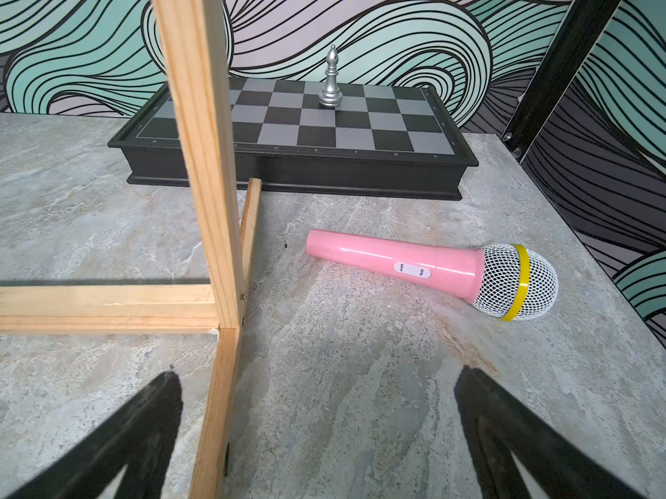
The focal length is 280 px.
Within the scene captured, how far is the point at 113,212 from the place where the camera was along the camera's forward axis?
10.05 inches

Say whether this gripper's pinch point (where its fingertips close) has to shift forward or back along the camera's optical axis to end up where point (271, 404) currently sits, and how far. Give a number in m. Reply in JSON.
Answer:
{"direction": "forward", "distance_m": 0.072}

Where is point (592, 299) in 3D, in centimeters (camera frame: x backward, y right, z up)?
(-25.3, 21.8, -3.9)

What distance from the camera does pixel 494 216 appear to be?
0.312 metres

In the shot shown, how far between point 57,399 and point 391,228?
273 millimetres

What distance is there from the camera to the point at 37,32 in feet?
1.061

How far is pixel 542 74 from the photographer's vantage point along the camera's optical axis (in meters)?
0.395

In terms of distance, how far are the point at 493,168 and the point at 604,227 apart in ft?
0.412

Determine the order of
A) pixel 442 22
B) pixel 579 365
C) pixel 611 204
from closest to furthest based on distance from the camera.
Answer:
pixel 579 365, pixel 611 204, pixel 442 22

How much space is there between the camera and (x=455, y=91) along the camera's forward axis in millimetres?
422

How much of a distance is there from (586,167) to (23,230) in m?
0.573

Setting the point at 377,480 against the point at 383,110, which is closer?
the point at 377,480

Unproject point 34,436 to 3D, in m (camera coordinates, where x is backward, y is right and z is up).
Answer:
(-0.143, -0.164, -0.096)

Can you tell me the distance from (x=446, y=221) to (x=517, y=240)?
69 mm

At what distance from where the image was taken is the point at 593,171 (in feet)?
1.075

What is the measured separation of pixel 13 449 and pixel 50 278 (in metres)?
0.113

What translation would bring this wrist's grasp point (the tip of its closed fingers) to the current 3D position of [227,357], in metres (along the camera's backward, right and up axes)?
(-0.069, -0.057, -0.011)

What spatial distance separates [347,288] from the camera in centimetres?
22.7

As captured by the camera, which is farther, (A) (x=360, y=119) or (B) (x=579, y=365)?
(A) (x=360, y=119)

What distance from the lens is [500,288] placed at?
200mm

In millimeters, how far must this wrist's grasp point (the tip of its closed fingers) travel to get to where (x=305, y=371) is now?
91

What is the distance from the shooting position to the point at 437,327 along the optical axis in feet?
0.702

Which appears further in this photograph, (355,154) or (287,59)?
(287,59)

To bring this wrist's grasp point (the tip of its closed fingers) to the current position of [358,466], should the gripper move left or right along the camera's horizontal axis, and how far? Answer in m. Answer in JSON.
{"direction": "right", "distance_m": 0.019}

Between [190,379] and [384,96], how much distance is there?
0.375 metres

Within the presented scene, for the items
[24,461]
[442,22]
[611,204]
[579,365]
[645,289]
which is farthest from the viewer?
[442,22]

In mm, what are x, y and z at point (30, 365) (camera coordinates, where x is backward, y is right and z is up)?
(-164, -191, -68)
